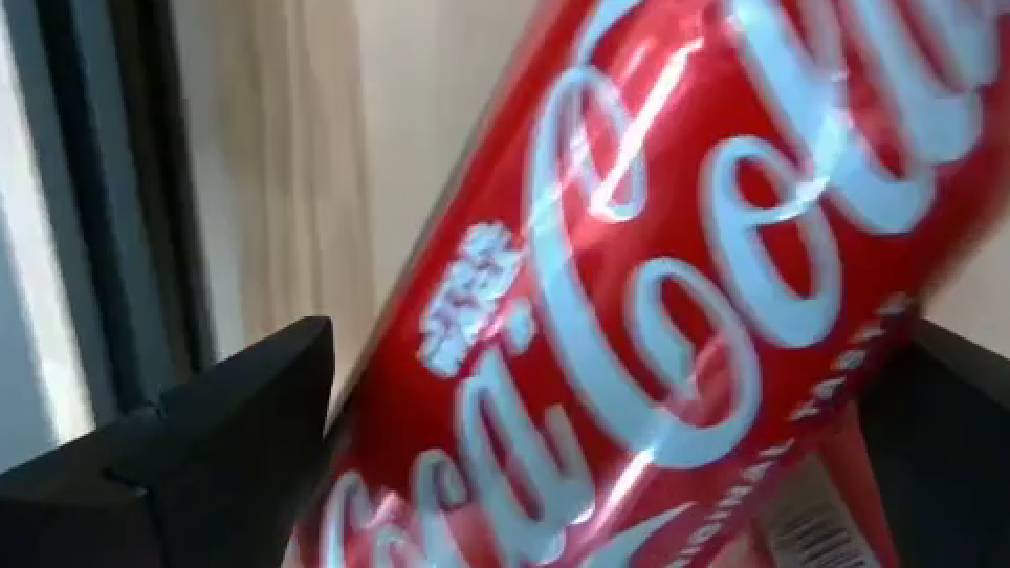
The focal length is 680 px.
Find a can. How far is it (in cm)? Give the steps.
Pixel: (615, 351)
Edge pixels: (462, 169), (863, 374)
Apparent size = √((863 - 462)² + (374 - 169)²) = 450 px
Actual size ≈ 5.0 cm
Distance from the camera = focal length × actual size / apparent size = 680 × 5.0 / 450 = 7.6 cm
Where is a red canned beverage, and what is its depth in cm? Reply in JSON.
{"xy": [688, 246], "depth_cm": 6.8}
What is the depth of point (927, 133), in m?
0.06
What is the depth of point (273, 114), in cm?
12.8
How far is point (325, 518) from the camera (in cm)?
9.3
